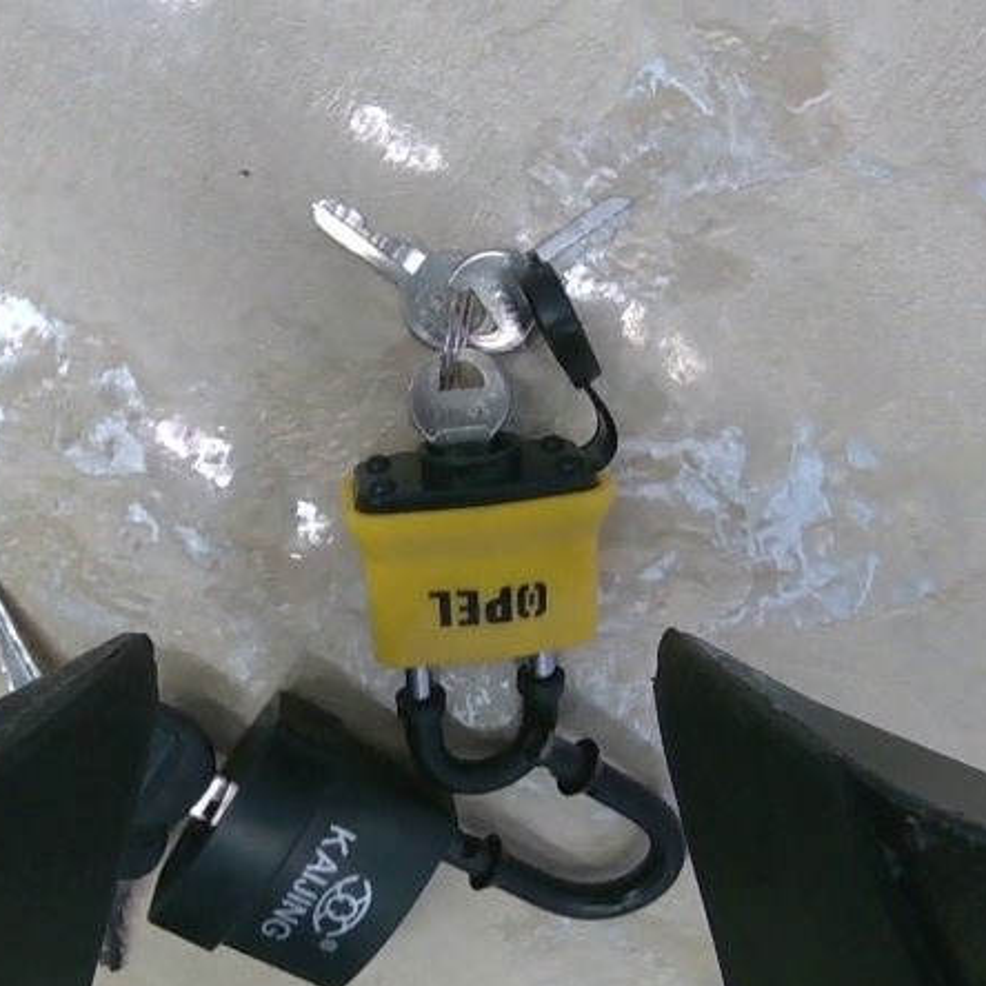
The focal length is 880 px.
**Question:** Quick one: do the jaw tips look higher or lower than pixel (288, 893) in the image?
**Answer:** In the image, the jaw tips appear higher than pixel (288, 893).

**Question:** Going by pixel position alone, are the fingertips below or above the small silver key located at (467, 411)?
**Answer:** The fingertips appear below the small silver key located at (467, 411) in the photo.

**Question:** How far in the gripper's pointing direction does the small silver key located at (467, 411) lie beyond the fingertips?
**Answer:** The small silver key located at (467, 411): 4 cm.

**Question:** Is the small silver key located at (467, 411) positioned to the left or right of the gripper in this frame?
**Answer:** For the small silver key located at (467, 411), it's right.

